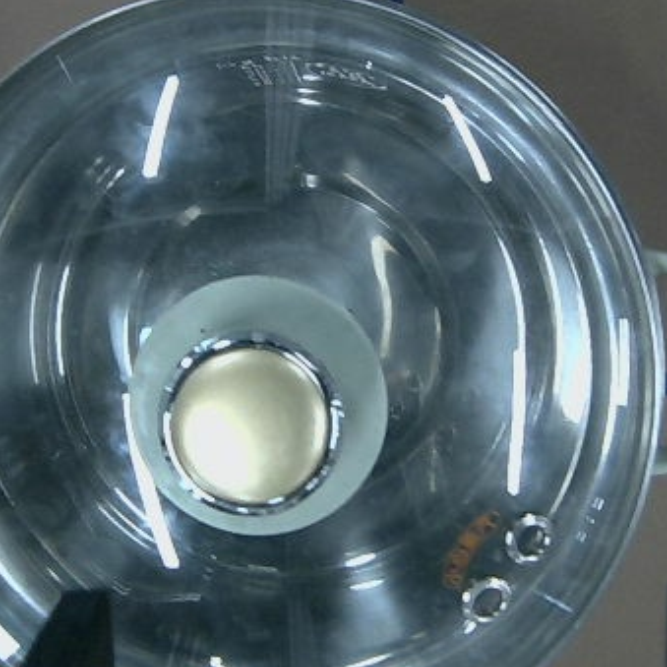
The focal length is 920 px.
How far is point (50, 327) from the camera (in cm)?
33.4
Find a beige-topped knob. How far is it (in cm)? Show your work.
Location: (246, 414)
Endpoints: (168, 425), (331, 425)
Span in the image = 331 - 168 = 163 px
Physical span ≈ 3.9 cm
Depth = focal length × physical span / span in the image = 920 × 3.9 / 163 = 22.0 cm
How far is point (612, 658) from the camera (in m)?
0.419
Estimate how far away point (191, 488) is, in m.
0.225
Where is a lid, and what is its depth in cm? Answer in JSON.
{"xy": [264, 333], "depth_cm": 22.6}
